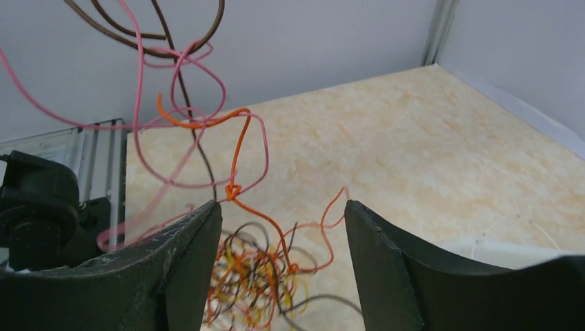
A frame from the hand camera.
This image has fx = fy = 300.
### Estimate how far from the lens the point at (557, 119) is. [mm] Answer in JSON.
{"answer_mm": 535}

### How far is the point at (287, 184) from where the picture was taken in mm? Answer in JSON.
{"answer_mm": 458}

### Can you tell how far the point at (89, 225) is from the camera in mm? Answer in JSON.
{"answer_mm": 398}

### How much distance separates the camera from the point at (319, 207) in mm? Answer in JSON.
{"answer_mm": 424}

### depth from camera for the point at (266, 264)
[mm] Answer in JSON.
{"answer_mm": 361}

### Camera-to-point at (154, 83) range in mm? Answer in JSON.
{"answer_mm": 564}

